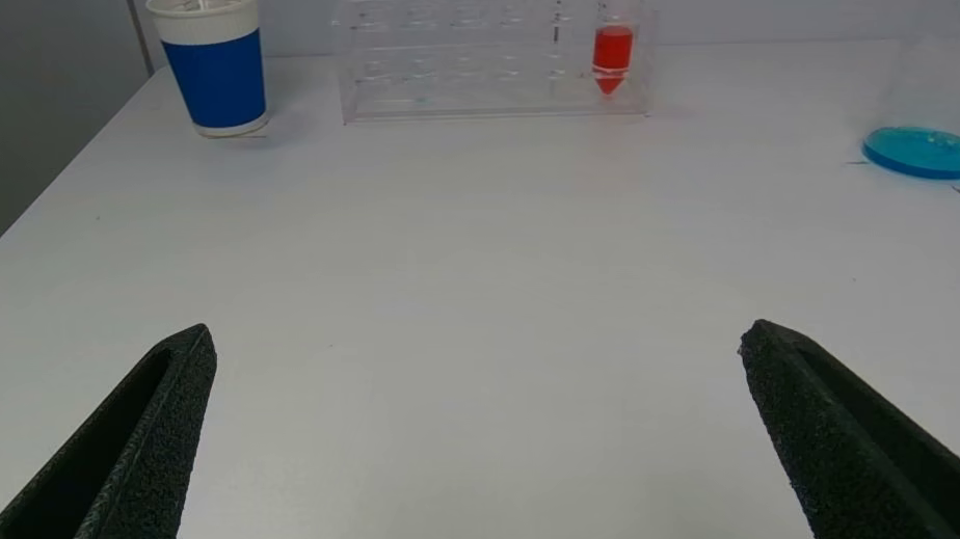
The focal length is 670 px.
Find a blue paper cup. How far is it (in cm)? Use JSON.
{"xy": [225, 90], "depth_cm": 49.3}
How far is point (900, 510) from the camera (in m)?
0.08
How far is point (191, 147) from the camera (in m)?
0.50
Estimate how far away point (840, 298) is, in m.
0.34
